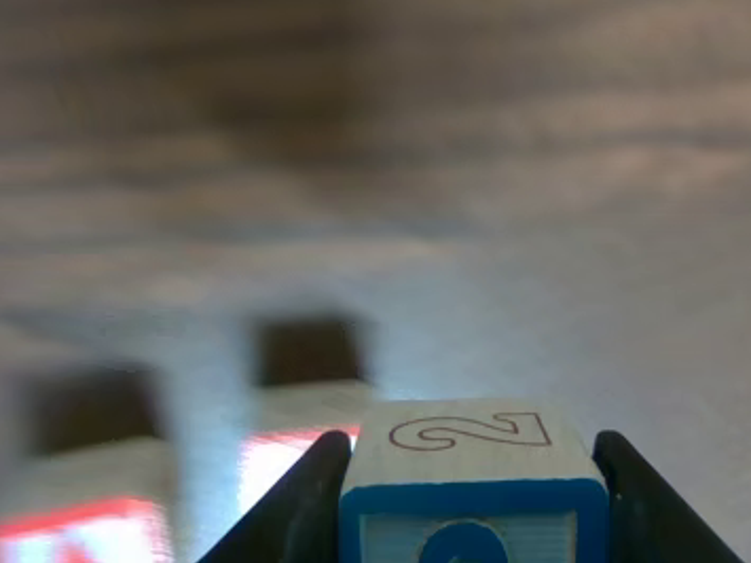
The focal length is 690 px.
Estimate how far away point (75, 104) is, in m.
0.153
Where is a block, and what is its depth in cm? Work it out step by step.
Location: (472, 496)
Edge pixels: (341, 504), (606, 504)
Size in the image = 606 - 341 = 265 px
True size: about 2.9 cm
Distance from the camera = focal length * true size / size in the image = 690 * 2.9 / 265 = 7.6 cm
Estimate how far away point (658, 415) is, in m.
0.202
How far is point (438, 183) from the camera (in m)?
0.178
